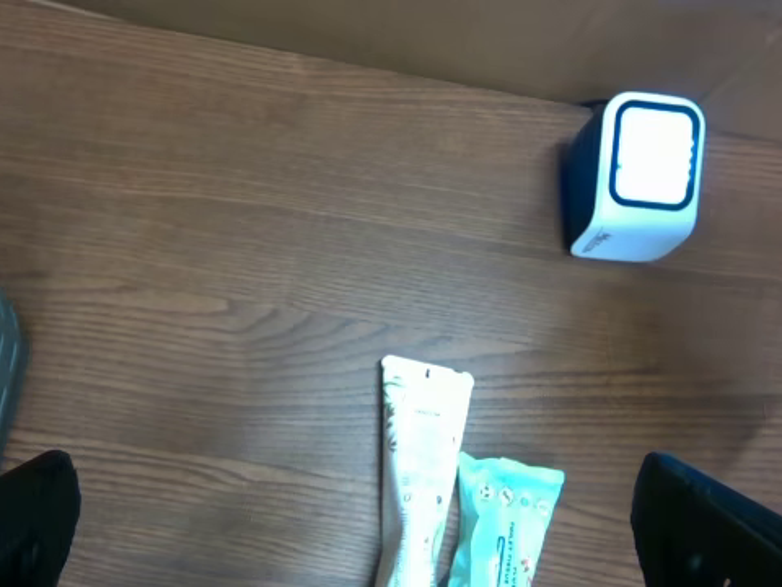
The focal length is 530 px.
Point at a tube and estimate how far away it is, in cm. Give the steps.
Pixel: (510, 489)
Opposite edges: (462, 520), (546, 528)
Span in the image = sqrt((546 - 462)^2 + (528 - 520)^2) = 84 px
Real span ≈ 6.2 cm
Distance = focal length * real span / span in the image = 530 * 6.2 / 84 = 39.1 cm
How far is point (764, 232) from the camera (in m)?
0.511
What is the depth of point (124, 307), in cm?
42.5
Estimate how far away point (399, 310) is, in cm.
44.8
